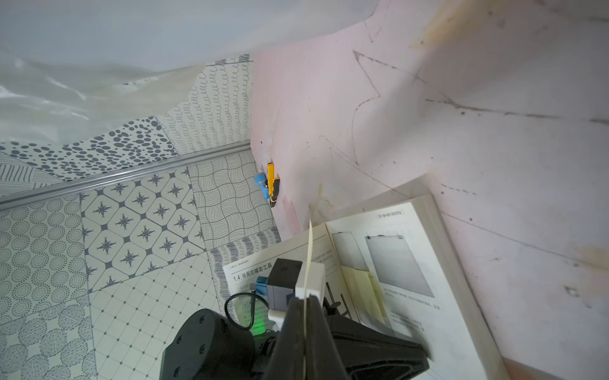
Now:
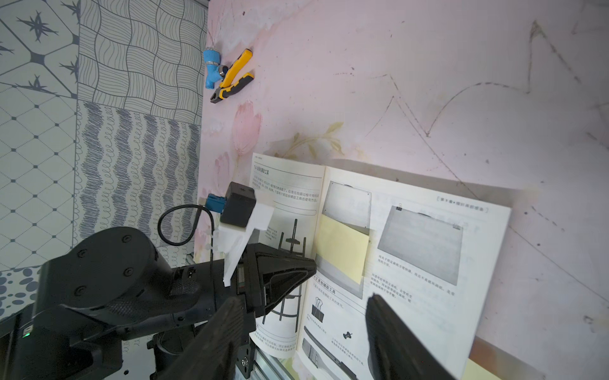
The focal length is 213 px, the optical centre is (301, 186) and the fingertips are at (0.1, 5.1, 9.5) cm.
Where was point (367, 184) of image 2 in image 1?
[346, 225]
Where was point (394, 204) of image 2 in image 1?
[364, 235]
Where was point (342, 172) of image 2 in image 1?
[332, 222]
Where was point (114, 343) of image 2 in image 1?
out of view
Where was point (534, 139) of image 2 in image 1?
[405, 127]
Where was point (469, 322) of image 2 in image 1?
[466, 338]
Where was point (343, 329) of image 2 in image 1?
out of view
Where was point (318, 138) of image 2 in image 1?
[318, 202]
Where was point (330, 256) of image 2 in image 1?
[362, 304]
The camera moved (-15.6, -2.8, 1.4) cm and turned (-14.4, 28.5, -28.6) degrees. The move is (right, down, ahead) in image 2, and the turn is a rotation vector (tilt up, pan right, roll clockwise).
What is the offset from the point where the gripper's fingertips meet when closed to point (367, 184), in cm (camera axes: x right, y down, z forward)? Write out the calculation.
Same point in image 1: (346, 225)
Lens distortion: small
Corrected for the turn = (346, 225) rotated by (14.4, -28.5, 28.6) degrees = (230, 163)
Shift in x = 230 − 367 = -137 px
Pixels from centre = 230 − 301 = -71 px
Depth = (focal length × move right − pixels from centre × move ahead) ÷ shift = (213 × (-15.6) − (-71) × 1.4) ÷ (-137) = (-3322.8 − (-99.4)) ÷ (-137) = -3223.4 ÷ (-137) = 23.5 cm
Right of the camera = (x − centre x) × depth ÷ focal length = (367 − 301) × 23.5 ÷ 213 = 7.3 cm
Down from the camera = (y − centre y) × depth ÷ focal length = (184 − 186) × 23.5 ÷ 213 = -0.2 cm
From the fingertips = (right, down, depth) − fingertips = (7.3, -0.2, 23.5) − (0.1, 5.1, 9.5) = (7.2, -5.3, 14.0) cm
Between the fingers? no
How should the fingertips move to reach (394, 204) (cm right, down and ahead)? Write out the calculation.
Same point in image 1: (364, 235)
Lens distortion: small
Corrected for the turn = (364, 235) rotated by (14.4, -28.5, 28.6) degrees = (242, 179)
Shift in x = 242 − 394 = -152 px
Pixels from centre = 242 − 301 = -59 px
Depth = (focal length × move right − pixels from centre × move ahead) ÷ shift = (213 × (-15.6) − (-59) × 1.4) ÷ (-152) = (-3322.8 − (-82.6)) ÷ (-152) = -3240.2 ÷ (-152) = 21.3 cm
Right of the camera = (x − centre x) × depth ÷ focal length = (394 − 301) × 21.3 ÷ 213 = 9.3 cm
Down from the camera = (y − centre y) × depth ÷ focal length = (204 − 186) × 21.3 ÷ 213 = 1.8 cm
From the fingertips = (right, down, depth) − fingertips = (9.3, 1.8, 21.3) − (0.1, 5.1, 9.5) = (9.2, -3.3, 11.8) cm
Between the fingers? no
